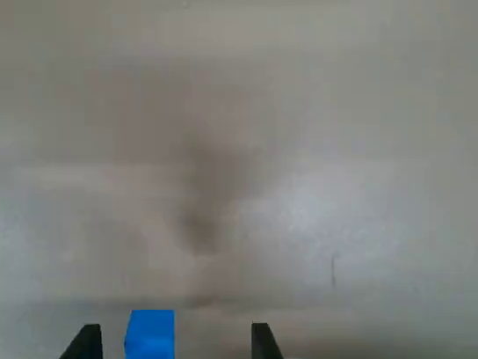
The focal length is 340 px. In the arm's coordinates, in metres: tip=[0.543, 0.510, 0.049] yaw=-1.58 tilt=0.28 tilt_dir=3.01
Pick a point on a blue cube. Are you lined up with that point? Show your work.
Blue cube: at (150, 351)
Going straight down, the gripper lands at: (179, 331)
Offset right in the image ≈ -0.010 m
Offset up in the image ≈ 0.008 m, after correcting for the viewing angle (in raw pixels, the point is below the landing spot)
Image right, in the arm's axes = (cos(yaw), sin(yaw)) = (cos(-1.58), sin(-1.58)) = (-0.009, -1.000)
Image up, in the arm's axes = (-sin(yaw), cos(yaw)) = (1.000, -0.009)
Move = offset right * image right + offset up * image up = -0.010 * (-0.009, -1.000) + 0.008 * (1.000, -0.009) = (0.008, 0.010) m
Target = tip + move = (0.543, 0.510) + (0.008, 0.010) = (0.551, 0.520) m
Length of the move = sqrt(0.008^2 + 0.010^2) = 0.013 m
Lined up (within 0.02 m)? 0.013 < 0.02, so yes
